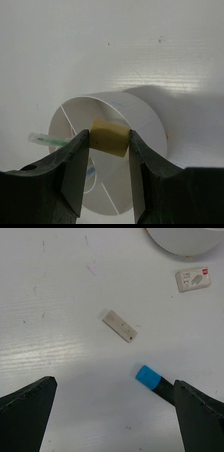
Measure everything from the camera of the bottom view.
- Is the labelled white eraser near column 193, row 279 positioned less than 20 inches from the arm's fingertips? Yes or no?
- Yes
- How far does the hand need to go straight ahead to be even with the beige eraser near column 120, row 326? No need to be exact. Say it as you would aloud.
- Seven inches
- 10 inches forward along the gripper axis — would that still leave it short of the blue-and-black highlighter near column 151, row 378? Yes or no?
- No
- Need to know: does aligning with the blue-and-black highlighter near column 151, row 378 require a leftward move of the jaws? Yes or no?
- No
